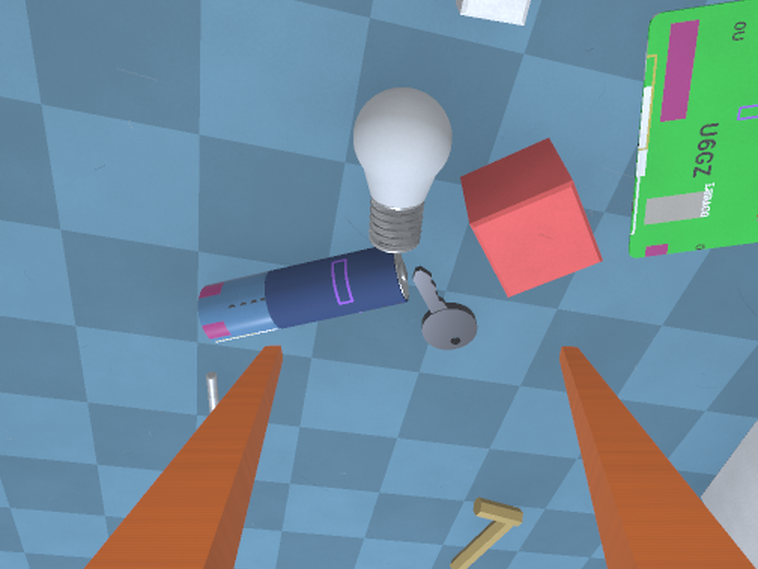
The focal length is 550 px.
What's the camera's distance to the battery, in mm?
about 182 mm

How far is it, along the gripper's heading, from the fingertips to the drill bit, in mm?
about 41 mm

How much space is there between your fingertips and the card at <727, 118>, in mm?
about 120 mm

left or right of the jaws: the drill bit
left

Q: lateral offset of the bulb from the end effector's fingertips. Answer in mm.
5 mm left

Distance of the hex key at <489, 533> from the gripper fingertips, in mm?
about 193 mm

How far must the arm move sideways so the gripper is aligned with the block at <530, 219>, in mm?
31 mm right

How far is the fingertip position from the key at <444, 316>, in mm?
about 54 mm

